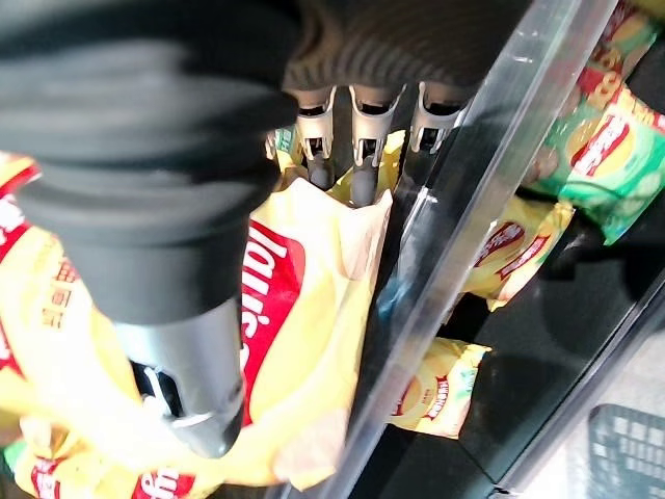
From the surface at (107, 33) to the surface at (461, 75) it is 3.1 in.
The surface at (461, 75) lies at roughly 3.2 in from the camera.
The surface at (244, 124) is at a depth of 2.0 in.
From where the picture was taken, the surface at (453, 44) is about 2.7 in away.
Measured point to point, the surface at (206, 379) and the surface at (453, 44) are 3.5 in apart.
